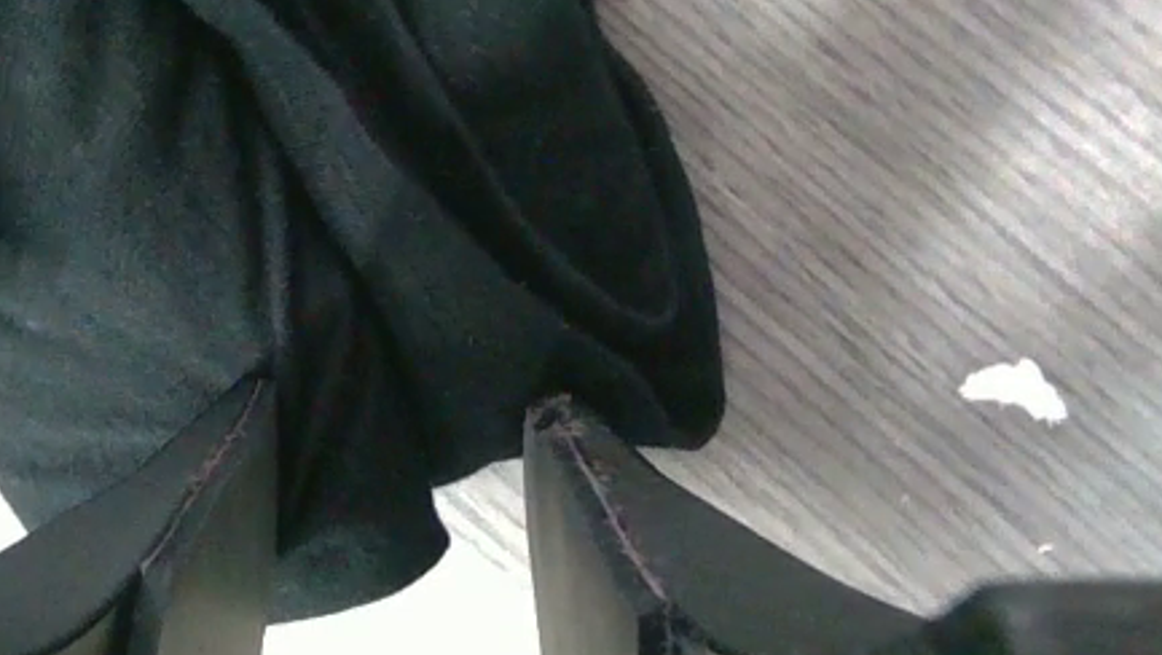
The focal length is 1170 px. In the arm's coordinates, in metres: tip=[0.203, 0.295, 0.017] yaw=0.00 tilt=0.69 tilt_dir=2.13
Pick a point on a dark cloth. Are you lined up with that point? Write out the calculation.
Dark cloth: pixel (178, 22)
Going straight down, the gripper lands at: (397, 404)
Gap right in the image ≈ -0.019 m
Gap up in the image ≈ 0.049 m
Image right, in the arm's axes = (cos(yaw), sin(yaw)) = (cos(0.00), sin(0.00)) = (1.000, 0.000)
Image up, in the arm's axes = (-sin(yaw), cos(yaw)) = (0.000, 1.000)
Move = gap right × image right + gap up × image up = -0.019 × (1.000, 0.000) + 0.049 × (0.000, 1.000) = (-0.019, 0.049) m
New position = tip + move = (0.203, 0.295) + (-0.019, 0.049) = (0.184, 0.344) m
Length of the move = √((-0.019)² + 0.049²) = 0.053 m
Lined up (within 0.02 m)? 0.053 ≥ 0.02, so no
